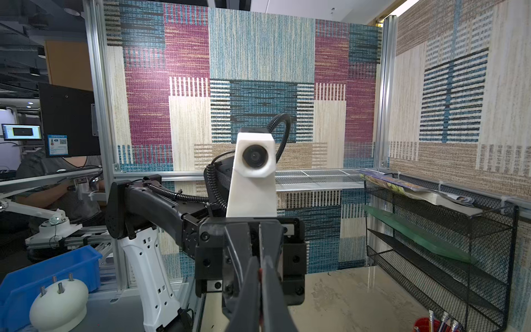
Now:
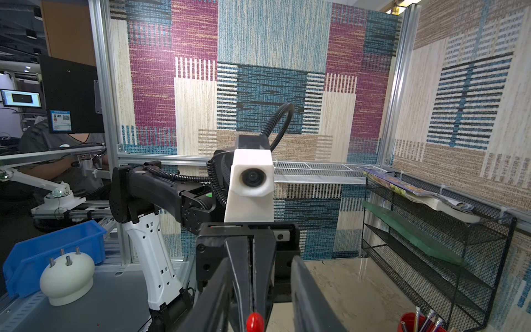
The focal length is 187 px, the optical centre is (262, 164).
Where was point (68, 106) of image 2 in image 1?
[65, 131]
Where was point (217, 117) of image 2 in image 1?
[212, 131]
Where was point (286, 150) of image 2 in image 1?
[282, 159]
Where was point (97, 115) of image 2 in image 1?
[93, 138]
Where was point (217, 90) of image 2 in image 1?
[211, 106]
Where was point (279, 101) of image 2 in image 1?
[272, 112]
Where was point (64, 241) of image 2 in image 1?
[58, 268]
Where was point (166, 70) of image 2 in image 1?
[161, 90]
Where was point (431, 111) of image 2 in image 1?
[420, 110]
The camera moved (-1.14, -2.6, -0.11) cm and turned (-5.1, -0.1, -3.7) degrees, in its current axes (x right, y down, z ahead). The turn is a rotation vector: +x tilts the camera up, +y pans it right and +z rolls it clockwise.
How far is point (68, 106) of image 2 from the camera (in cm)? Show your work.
Same point in image 1: (65, 131)
Lens distortion: small
Corrected for the turn = (65, 131) rotated by (5.1, 0.1, 3.7) degrees = (64, 101)
Parallax in y = 101 - 106 = -5 px, too small to triangulate
Depth by eye ≈ 63.8 cm
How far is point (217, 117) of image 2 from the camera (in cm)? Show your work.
Same point in image 1: (212, 131)
Lens distortion: small
Corrected for the turn = (212, 131) rotated by (5.1, 0.1, 3.7) degrees = (214, 110)
Parallax in y = 110 - 117 = -7 px, too small to triangulate
Depth by eye ≈ 67.3 cm
